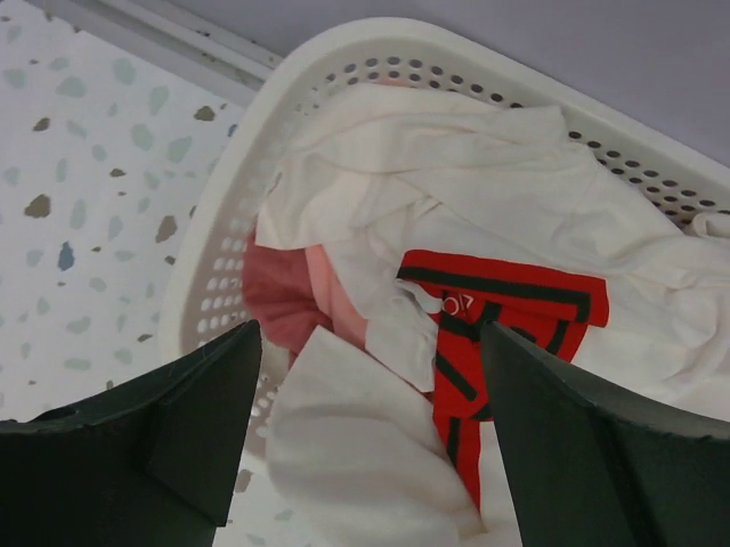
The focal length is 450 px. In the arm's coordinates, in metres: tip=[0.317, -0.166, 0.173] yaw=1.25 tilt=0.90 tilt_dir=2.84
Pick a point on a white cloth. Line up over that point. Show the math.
White cloth: pixel (356, 456)
Where the gripper would land: (375, 318)
Error right in the picture ≈ -0.010 m
Error up in the picture ≈ -0.066 m
Picture right, in the arm's axes = (cos(yaw), sin(yaw)) = (cos(1.25), sin(1.25)) = (0.315, 0.949)
Picture up, in the arm's axes = (-sin(yaw), cos(yaw)) = (-0.949, 0.315)
Move = error right × picture right + error up × picture up = -0.010 × (0.315, 0.949) + (-0.066) × (-0.949, 0.315) = (0.059, -0.030) m
New position = tip + move = (0.317, -0.166) + (0.059, -0.030) = (0.376, -0.196) m
Distance to move = √(0.059² + (-0.030)²) = 0.066 m
Already lined up (within 0.02 m)? 0.066 ≥ 0.02, so no
